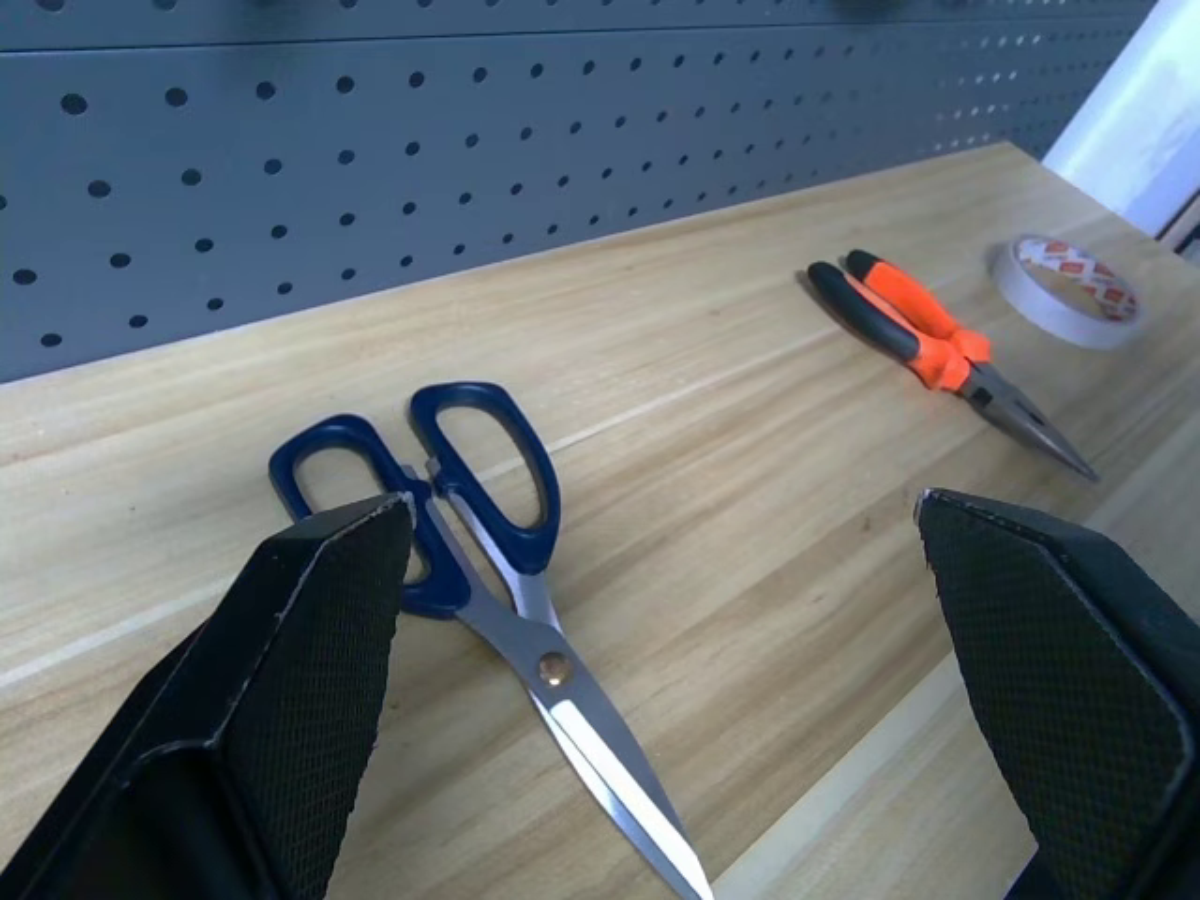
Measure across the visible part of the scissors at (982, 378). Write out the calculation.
True size: about 14.2 cm
Edge pixels: (826, 262), (1071, 444)
Size in the image = sqrt((1071 - 826)^2 + (444 - 262)^2) = 305 px
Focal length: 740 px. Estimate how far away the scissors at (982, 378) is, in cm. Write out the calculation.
Depth = focal length * true size / size in the image = 740 * 14.2 / 305 = 34.5 cm
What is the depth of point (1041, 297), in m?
0.41
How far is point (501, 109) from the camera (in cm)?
27.7
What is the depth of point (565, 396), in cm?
29.5
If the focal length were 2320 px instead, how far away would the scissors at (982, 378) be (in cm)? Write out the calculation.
Depth = focal length * true size / size in the image = 2320 * 14.2 / 305 = 108.0 cm
